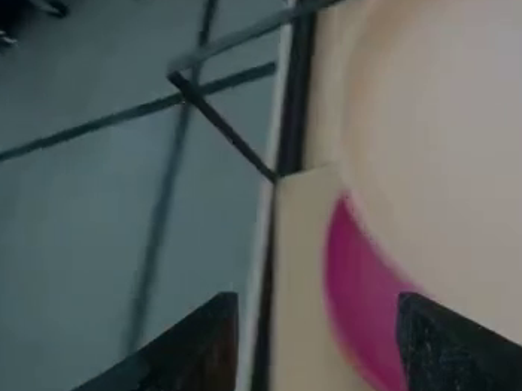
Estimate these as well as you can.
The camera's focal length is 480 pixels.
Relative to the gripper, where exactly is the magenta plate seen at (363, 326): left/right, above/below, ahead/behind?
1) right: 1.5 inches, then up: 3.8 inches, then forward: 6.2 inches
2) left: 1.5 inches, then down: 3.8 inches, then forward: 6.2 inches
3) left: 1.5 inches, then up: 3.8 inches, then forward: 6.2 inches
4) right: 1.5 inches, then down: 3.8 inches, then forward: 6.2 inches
4
